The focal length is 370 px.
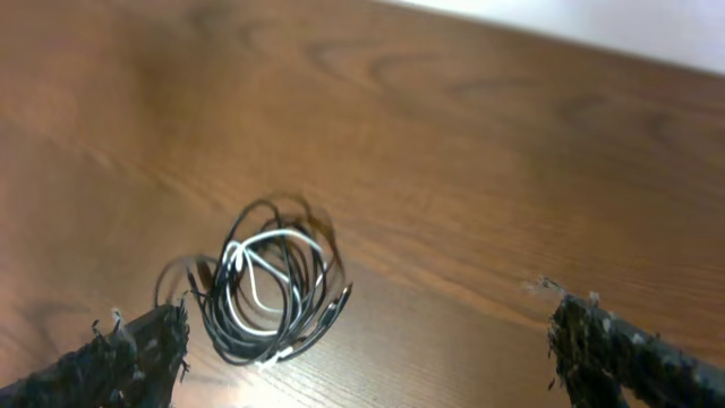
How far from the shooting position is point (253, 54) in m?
0.517

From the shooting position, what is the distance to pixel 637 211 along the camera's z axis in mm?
403

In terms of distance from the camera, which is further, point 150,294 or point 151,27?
point 151,27

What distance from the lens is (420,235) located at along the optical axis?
0.433m

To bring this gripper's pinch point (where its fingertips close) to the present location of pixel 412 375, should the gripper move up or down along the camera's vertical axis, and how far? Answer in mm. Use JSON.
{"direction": "down", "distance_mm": 157}

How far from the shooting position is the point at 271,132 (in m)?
0.488

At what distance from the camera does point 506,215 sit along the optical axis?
0.423m

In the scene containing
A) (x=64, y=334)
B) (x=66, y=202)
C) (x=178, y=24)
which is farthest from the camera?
(x=178, y=24)

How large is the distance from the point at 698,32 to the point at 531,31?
0.162 meters

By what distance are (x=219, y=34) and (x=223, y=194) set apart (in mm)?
241

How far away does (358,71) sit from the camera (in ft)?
1.598

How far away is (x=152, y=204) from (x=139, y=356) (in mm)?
477

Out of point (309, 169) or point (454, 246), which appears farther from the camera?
point (309, 169)

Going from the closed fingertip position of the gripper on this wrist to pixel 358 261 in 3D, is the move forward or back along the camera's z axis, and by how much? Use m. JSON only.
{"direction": "forward", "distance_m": 0.343}

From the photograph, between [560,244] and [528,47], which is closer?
[560,244]

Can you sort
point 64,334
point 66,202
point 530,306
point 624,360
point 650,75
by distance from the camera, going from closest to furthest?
point 624,360 < point 530,306 < point 650,75 < point 64,334 < point 66,202

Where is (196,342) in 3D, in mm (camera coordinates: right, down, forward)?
(-199, 173, 448)

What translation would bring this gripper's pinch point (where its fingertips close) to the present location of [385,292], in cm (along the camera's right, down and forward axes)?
(3.1, 7.0, 33.1)

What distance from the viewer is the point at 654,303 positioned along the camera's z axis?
0.383m

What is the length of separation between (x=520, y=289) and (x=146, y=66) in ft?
1.943

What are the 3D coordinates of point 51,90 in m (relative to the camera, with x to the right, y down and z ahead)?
(-0.471, -0.171, 0.557)

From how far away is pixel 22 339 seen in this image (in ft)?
1.586

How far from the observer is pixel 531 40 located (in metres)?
0.460

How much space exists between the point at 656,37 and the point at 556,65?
3.90 inches

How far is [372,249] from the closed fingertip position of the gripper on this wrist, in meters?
0.344

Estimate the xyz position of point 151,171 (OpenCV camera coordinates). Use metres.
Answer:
(-0.286, -0.042, 0.503)

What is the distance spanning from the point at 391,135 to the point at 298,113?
12.8 cm
